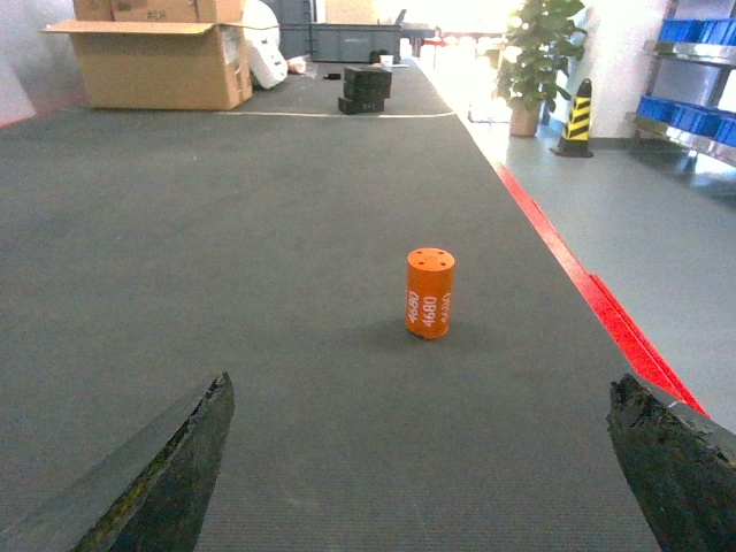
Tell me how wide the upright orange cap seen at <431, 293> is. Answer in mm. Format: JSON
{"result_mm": 43}
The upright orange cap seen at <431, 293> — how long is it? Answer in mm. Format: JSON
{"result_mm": 92}
